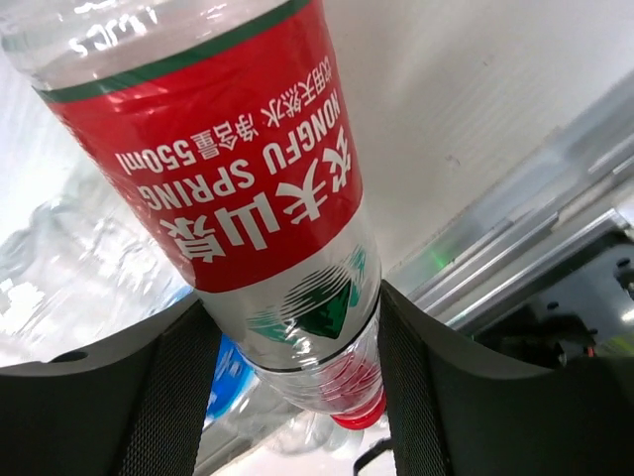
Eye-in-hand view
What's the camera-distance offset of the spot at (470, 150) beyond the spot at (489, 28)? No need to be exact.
29 mm
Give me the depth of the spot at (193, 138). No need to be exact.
70 mm
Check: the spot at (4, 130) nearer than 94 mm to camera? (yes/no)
no
